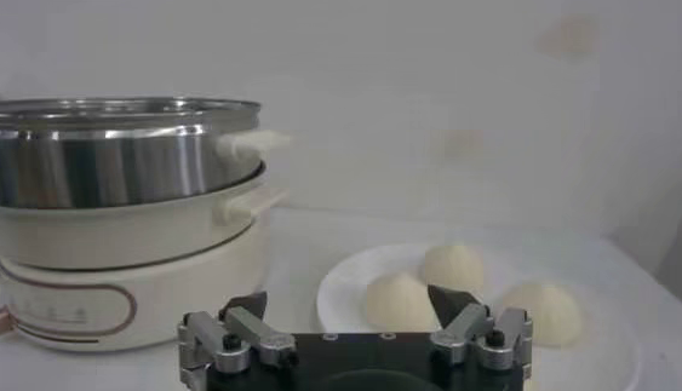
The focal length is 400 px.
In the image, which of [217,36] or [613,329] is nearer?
[613,329]

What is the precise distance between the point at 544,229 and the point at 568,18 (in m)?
0.341

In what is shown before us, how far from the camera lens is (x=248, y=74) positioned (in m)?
0.753

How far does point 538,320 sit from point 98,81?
2.913 ft

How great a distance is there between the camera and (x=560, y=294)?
408 millimetres

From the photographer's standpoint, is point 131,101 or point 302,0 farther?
point 302,0

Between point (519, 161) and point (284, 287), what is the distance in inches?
17.73

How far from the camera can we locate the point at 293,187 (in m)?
0.771

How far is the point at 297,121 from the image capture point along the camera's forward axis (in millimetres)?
737

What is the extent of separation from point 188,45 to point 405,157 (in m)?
0.469

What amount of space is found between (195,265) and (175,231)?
0.136 ft

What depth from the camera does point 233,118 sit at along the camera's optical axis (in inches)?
15.08

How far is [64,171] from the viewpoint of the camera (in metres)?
0.301

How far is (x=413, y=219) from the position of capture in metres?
0.745

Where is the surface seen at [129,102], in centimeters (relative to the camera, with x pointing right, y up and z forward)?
(-30.6, 13.4, 56.7)

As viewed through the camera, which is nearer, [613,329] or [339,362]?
[339,362]

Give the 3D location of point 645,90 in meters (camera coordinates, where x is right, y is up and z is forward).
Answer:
(0.465, 0.161, 0.621)

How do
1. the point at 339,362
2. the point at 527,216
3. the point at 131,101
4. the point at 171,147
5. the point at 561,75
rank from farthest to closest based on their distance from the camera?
the point at 527,216
the point at 561,75
the point at 131,101
the point at 171,147
the point at 339,362

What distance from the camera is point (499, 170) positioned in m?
0.693

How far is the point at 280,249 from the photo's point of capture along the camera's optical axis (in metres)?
0.604

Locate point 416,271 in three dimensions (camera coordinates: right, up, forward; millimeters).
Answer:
(100, -102, 532)

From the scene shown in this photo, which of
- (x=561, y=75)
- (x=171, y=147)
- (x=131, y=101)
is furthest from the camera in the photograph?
(x=561, y=75)

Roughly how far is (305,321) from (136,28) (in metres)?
0.682
